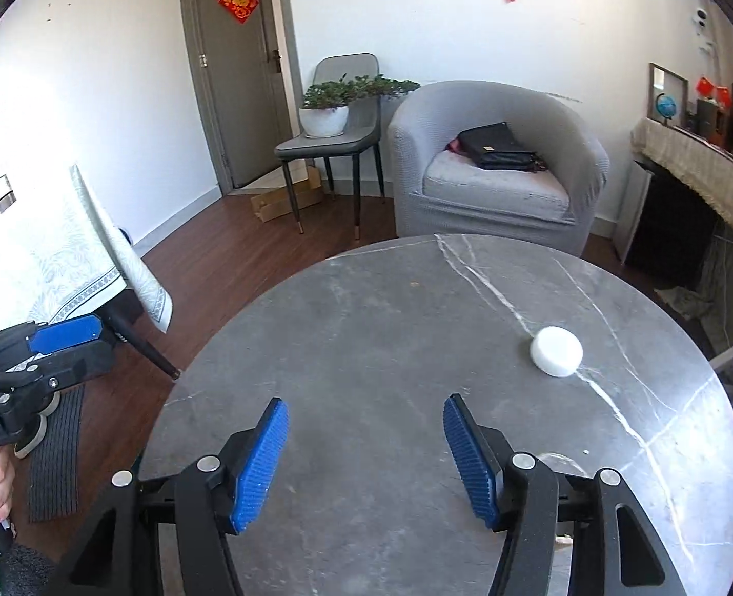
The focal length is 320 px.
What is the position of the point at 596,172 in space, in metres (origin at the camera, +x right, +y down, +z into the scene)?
(0.659, -0.374, 0.676)

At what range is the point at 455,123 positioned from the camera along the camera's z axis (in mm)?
1140

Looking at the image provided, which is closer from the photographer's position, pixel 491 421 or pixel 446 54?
pixel 491 421

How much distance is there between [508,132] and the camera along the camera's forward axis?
1.089 m

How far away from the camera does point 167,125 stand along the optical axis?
1529mm

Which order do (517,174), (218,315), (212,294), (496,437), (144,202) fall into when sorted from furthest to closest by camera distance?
1. (144,202)
2. (212,294)
3. (218,315)
4. (517,174)
5. (496,437)

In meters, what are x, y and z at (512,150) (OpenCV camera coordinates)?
(0.532, -0.549, 0.972)

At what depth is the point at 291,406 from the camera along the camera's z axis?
191 millimetres

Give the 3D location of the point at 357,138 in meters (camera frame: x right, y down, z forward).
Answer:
(-0.036, -0.646, 1.160)

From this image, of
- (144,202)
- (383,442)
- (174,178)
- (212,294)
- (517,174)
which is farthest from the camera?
(174,178)

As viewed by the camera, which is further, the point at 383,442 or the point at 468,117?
the point at 468,117

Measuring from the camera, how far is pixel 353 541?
12.3 centimetres

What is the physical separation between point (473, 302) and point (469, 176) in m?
0.812

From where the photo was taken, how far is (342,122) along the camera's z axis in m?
1.231

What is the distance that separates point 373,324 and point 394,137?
795 millimetres

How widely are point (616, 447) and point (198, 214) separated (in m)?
2.365

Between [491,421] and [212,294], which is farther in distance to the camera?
[212,294]

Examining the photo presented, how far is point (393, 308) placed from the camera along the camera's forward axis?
9.94 inches

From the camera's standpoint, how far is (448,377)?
197 millimetres

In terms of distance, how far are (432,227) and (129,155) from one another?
1794 millimetres

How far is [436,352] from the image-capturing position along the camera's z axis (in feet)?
0.704

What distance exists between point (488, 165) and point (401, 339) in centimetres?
97.3

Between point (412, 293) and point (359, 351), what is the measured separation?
74 mm
